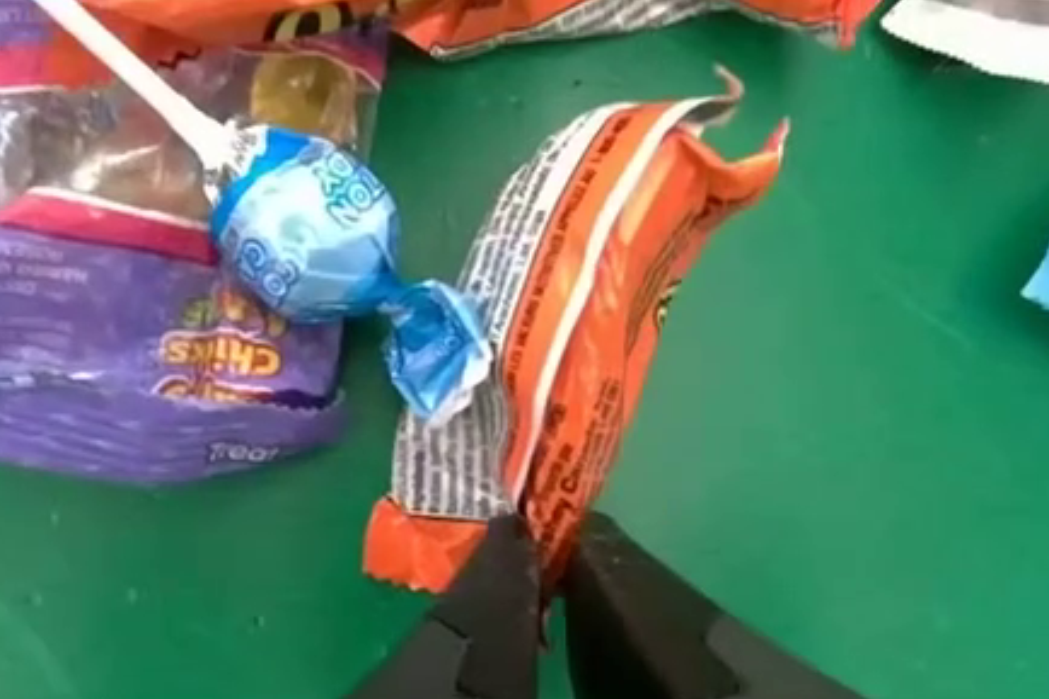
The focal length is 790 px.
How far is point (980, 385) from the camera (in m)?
0.122
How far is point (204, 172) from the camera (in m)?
0.094
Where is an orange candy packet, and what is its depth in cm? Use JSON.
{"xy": [622, 194], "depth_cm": 9.2}
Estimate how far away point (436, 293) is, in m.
0.098
